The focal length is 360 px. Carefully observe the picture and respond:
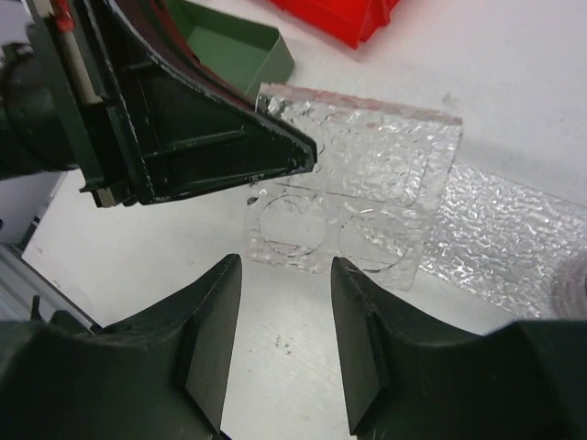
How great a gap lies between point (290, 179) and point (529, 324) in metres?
0.163

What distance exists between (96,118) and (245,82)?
35.5cm

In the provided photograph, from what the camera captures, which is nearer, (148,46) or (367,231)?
(148,46)

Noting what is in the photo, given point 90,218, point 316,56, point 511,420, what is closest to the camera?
point 511,420

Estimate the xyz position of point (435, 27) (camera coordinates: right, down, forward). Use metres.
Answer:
(0.167, -0.222, 0.415)

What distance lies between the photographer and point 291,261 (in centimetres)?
20.9

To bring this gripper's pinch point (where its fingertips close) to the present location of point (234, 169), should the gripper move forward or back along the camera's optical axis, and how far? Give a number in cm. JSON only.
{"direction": "forward", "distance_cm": 3.2}

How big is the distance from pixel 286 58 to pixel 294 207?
12.07 inches

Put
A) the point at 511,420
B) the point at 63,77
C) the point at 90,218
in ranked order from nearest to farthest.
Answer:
the point at 511,420 → the point at 63,77 → the point at 90,218

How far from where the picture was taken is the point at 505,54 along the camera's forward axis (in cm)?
38.2

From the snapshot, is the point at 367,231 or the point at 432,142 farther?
the point at 367,231

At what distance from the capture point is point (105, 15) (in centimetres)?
15.0

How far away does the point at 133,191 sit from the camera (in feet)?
0.572

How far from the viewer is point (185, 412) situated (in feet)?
0.232

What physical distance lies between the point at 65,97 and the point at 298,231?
0.126 meters

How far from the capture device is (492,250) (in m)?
0.346

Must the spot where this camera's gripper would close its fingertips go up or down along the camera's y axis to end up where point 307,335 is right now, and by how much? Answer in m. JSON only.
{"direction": "down", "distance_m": 0.106}

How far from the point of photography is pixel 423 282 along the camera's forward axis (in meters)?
0.361

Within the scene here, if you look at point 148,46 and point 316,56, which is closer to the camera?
point 148,46

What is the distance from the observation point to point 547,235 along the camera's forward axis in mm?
334

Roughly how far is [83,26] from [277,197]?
4.48 inches

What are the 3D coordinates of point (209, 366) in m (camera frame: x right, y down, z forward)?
(-0.020, 0.037, 0.089)

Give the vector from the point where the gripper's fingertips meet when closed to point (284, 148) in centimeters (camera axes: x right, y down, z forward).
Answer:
(0.0, -5.3, 2.7)

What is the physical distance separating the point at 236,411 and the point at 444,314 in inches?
9.70

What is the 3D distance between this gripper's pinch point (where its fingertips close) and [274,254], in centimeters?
5.9

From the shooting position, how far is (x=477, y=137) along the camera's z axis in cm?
37.4

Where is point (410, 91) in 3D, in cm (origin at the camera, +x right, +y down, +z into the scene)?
(13.5, -14.5, 40.9)
